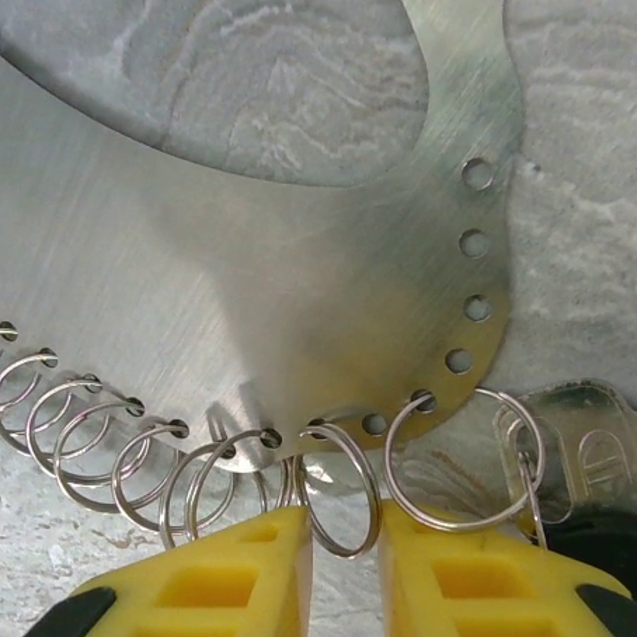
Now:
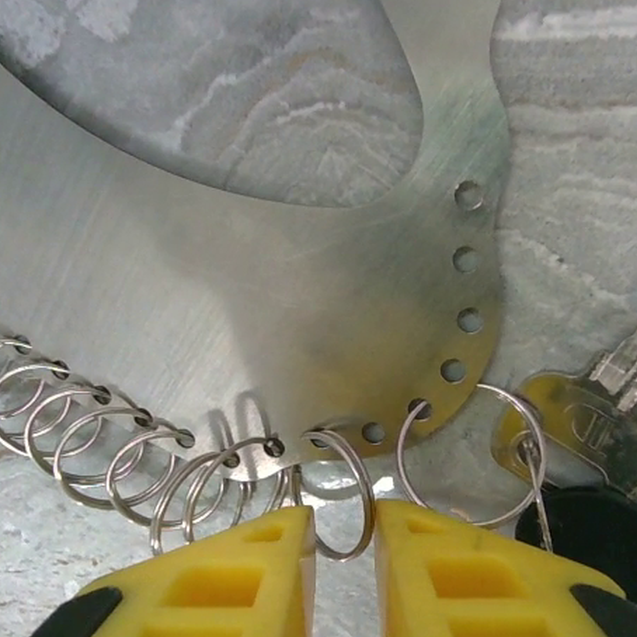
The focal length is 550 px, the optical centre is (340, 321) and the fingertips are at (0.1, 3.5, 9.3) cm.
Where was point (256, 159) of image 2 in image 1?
[202, 78]
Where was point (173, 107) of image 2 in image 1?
[110, 25]
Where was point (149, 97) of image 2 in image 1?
[84, 16]
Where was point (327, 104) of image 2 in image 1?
[273, 8]
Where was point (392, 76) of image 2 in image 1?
out of view
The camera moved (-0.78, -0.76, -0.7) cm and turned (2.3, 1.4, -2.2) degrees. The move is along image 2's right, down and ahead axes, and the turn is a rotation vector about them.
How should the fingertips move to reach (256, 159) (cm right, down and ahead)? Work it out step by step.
Same point in image 1: (202, 78)
Lens distortion: small
Corrected for the turn = (202, 78) rotated by (-2.3, -1.4, 2.2) degrees = (199, 97)
Parallax in y = 97 − 159 = -62 px
Pixels from centre = 97 − 321 = -224 px
Depth = (focal length × move down − pixels from centre × move ahead) ÷ parallax = (550 × (-0.76) − (-224) × (-0.7)) ÷ (-62) = (-418 − 156.8) ÷ (-62) = -574.8 ÷ (-62) = 9.3 cm
Right of the camera = (x − centre x) × depth ÷ focal length = (256 − 340) × 9.3 ÷ 550 = -1.4 cm
Down from the camera = (y − centre y) × depth ÷ focal length = (159 − 321) × 9.3 ÷ 550 = -2.7 cm
Offset = (right, down, depth) − fingertips = (-1.4, -2.7, 9.3) − (0.1, 3.5, 9.3) = (-1.5, -6.2, 0.0) cm
Between the fingers? no
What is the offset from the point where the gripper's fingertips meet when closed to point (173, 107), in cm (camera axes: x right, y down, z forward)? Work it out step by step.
Same point in image 1: (110, 25)
Lens distortion: small
Corrected for the turn = (110, 25) rotated by (-2.3, -1.4, 2.2) degrees = (110, 41)
Parallax in y = 41 − 107 = -66 px
Pixels from centre = 41 − 321 = -280 px
Depth = (focal length × move down − pixels from centre × move ahead) ÷ parallax = (550 × (-0.76) − (-280) × (-0.7)) ÷ (-66) = (-418 − 196) ÷ (-66) = -614 ÷ (-66) = 9.3 cm
Right of the camera = (x − centre x) × depth ÷ focal length = (173 − 340) × 9.3 ÷ 550 = -2.8 cm
Down from the camera = (y − centre y) × depth ÷ focal length = (107 − 321) × 9.3 ÷ 550 = -3.6 cm
Offset = (right, down, depth) − fingertips = (-2.8, -3.6, 9.3) − (0.1, 3.5, 9.3) = (-2.9, -7.1, 0.0) cm
Between the fingers? no
